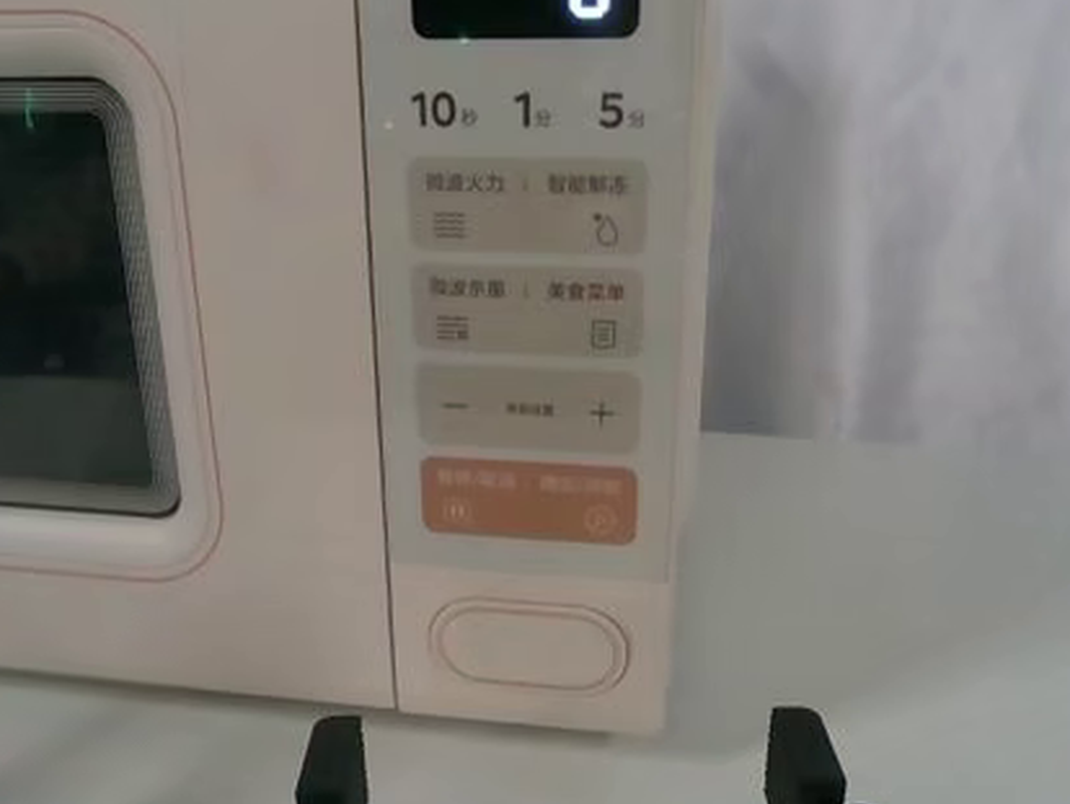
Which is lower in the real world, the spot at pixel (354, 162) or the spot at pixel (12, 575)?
It's the spot at pixel (12, 575).
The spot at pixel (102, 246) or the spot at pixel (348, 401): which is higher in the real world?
The spot at pixel (102, 246) is higher.
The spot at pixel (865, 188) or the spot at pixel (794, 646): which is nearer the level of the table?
The spot at pixel (794, 646) is lower.
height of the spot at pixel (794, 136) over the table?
It's 6 in up.
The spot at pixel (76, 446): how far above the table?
Its height is 4 in.
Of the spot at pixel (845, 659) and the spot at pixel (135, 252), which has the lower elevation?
The spot at pixel (845, 659) is lower.
